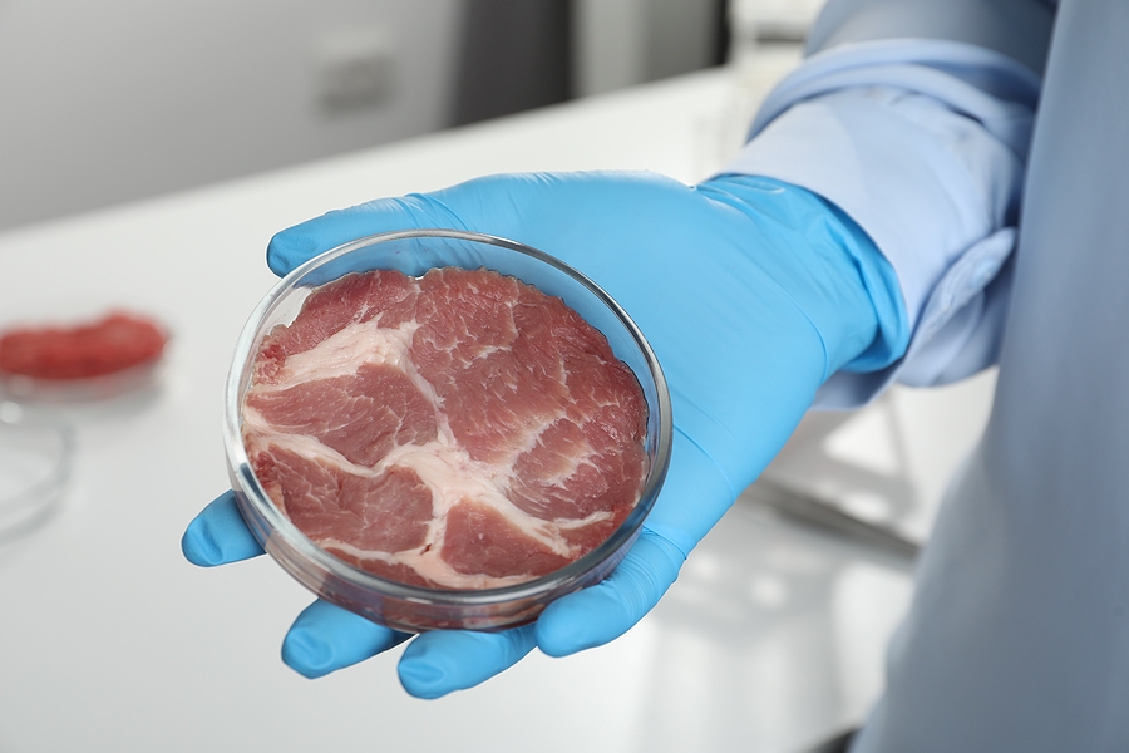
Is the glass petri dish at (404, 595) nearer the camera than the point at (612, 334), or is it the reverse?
The glass petri dish at (404, 595).
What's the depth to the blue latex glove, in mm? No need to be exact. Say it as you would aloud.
Three hundred seventy-one millimetres.
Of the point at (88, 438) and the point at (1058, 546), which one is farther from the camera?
The point at (88, 438).
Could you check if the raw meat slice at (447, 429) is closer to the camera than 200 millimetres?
No.
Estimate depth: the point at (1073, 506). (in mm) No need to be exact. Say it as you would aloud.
Three hundred seventy-five millimetres.
